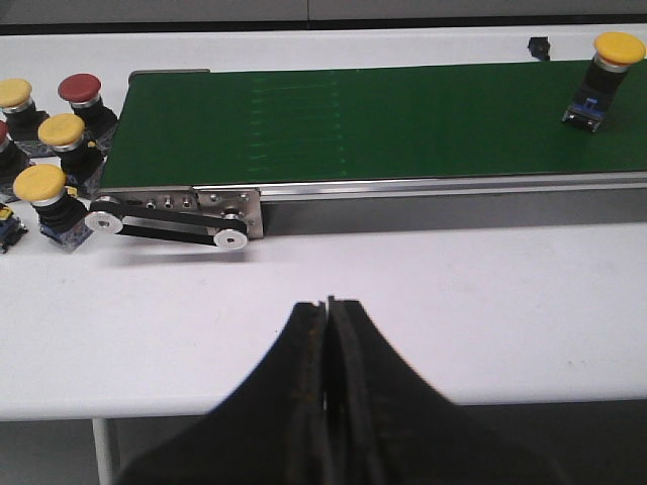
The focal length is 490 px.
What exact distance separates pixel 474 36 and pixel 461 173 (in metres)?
0.319

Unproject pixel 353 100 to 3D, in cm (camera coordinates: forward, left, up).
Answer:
(46.3, -2.7, 11.2)

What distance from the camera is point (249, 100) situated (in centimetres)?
46.4

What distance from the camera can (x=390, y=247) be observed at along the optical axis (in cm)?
44.9

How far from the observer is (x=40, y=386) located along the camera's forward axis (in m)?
0.370

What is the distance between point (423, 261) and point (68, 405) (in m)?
0.301

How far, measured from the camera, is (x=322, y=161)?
1.364ft

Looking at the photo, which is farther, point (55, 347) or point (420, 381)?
point (55, 347)

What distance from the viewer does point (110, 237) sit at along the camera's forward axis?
17.86 inches

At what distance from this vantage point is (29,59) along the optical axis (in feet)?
2.019

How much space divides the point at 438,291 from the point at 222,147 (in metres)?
0.221

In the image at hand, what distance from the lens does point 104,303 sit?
1.354 feet

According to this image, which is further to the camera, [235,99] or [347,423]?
[235,99]

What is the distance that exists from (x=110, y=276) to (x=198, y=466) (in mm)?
409

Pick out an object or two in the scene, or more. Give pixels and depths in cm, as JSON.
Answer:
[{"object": "yellow button", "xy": [606, 76], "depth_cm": 40.3}]

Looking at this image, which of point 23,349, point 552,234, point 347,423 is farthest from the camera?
point 552,234

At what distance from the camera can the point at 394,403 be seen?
0.075 metres

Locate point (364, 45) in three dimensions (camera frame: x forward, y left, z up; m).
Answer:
(0.633, -0.051, 0.221)
